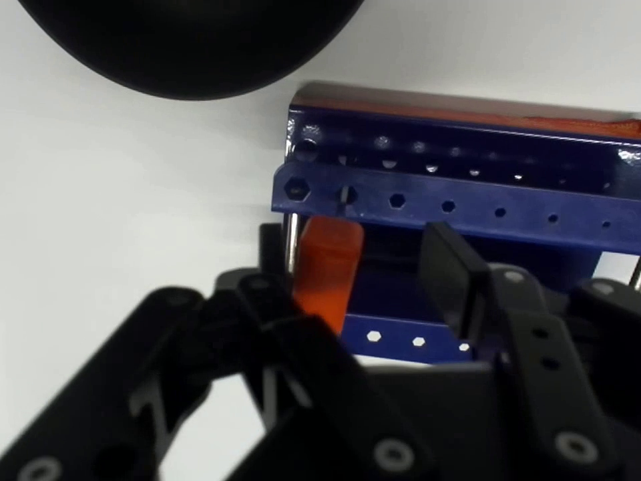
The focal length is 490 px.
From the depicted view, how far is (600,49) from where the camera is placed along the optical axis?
0.875ft

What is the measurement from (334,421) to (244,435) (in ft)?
1.138

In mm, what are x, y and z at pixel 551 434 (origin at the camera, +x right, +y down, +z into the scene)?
(33, 28, 73)

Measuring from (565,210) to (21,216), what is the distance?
333mm

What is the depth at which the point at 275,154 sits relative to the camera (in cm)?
30.0

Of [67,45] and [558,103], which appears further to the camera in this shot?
[558,103]

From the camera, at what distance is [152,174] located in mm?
311

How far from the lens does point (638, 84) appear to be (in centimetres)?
27.2

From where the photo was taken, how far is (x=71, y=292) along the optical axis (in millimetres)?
351

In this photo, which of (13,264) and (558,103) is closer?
(558,103)

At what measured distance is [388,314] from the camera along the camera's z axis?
26.2 cm

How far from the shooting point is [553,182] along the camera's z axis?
25.6 centimetres

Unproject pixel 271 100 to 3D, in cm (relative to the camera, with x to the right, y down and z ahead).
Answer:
(-2.9, -8.3, 28.8)

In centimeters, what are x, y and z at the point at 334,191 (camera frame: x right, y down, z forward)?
(0.6, -2.1, 21.3)

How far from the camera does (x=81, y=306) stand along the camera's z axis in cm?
35.4

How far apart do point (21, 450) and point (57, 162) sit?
0.938 ft

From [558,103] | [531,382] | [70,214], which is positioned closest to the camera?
[531,382]

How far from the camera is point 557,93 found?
0.905 feet

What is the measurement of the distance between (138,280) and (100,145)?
9.8 centimetres

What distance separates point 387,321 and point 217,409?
19.0cm

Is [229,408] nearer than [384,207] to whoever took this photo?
No

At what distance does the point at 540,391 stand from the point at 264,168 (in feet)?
0.799

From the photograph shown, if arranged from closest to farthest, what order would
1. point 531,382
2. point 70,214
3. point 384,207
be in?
point 531,382
point 384,207
point 70,214
